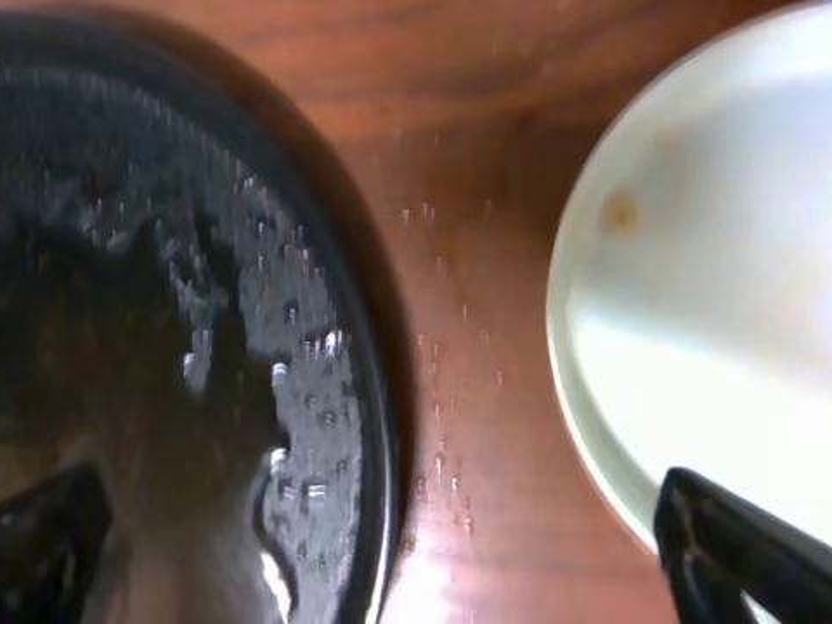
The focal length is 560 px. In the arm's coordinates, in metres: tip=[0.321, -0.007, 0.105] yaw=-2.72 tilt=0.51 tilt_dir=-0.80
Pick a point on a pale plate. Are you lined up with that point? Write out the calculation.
Pale plate: pixel (744, 271)
Spot straight below the gripper: (435, 420)
Offset right in the image ≈ 0.103 m
Offset up in the image ≈ 0.054 m
Image right, in the arm's axes = (cos(yaw), sin(yaw)) = (cos(-2.72), sin(-2.72)) = (-0.912, -0.409)
Image up, in the arm's axes = (-sin(yaw), cos(yaw)) = (0.409, -0.912)
Move = offset right · image right + offset up · image up = 0.103 · (-0.912, -0.409) + 0.054 · (0.409, -0.912) = (-0.072, -0.091) m
Goal = tip + move = (0.321, -0.007) + (-0.072, -0.091) = (0.249, -0.098) m
Distance to move = √((-0.072)² + (-0.091)²) = 0.116 m
Lined up (within 0.02 m)? 0.116 ≥ 0.02, so no
